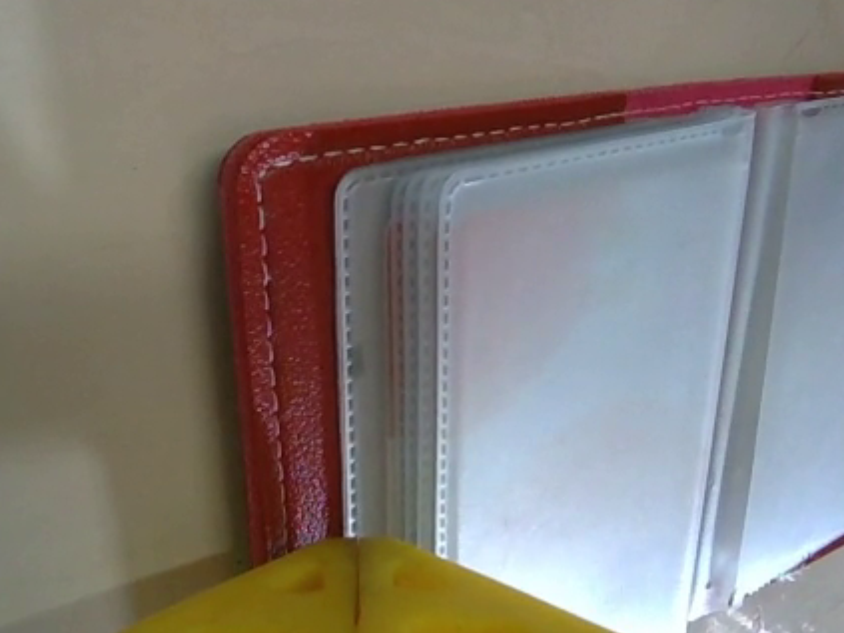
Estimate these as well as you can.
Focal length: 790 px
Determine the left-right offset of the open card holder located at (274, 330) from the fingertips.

left 0.009 m

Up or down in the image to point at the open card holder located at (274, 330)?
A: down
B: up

B

